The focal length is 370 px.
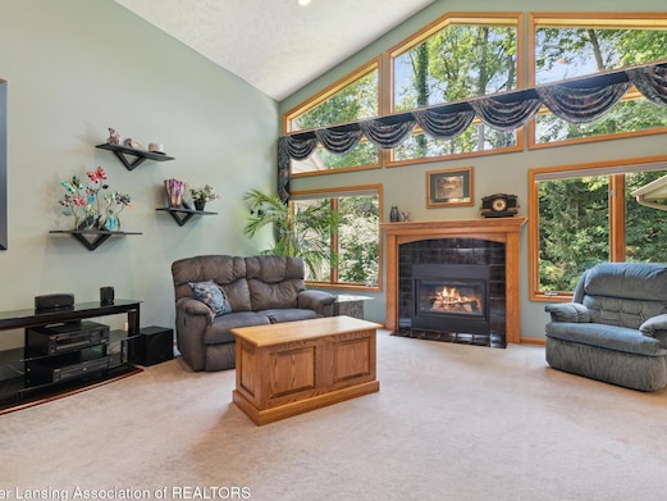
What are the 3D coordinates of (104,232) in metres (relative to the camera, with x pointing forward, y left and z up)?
(3.46, 2.19, 0.17)

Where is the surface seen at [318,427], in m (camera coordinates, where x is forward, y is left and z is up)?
(2.40, 0.10, -1.15)

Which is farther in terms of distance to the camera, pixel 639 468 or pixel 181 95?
pixel 181 95

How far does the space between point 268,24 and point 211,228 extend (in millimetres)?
2657

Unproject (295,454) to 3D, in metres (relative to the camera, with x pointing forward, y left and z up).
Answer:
(2.09, 0.22, -1.15)

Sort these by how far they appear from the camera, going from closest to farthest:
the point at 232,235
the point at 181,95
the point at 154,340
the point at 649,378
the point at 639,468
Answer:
1. the point at 639,468
2. the point at 649,378
3. the point at 154,340
4. the point at 181,95
5. the point at 232,235

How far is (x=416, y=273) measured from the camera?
203 inches

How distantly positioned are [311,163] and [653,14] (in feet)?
14.9

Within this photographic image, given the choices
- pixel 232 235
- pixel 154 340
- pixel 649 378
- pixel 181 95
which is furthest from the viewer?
pixel 232 235

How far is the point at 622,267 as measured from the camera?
12.3ft

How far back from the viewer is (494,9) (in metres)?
4.65

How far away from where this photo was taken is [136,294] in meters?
4.07

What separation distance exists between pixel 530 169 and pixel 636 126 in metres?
1.09

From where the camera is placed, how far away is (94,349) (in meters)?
3.33

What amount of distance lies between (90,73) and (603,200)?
18.8ft

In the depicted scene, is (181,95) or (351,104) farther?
(351,104)

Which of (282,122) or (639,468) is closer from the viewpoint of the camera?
(639,468)

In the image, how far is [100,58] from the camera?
12.0 ft

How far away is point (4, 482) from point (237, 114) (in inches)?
183

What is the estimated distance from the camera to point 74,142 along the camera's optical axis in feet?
11.4

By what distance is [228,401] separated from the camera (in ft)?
9.17

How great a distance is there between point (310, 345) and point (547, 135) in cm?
392

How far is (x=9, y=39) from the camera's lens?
9.85 feet
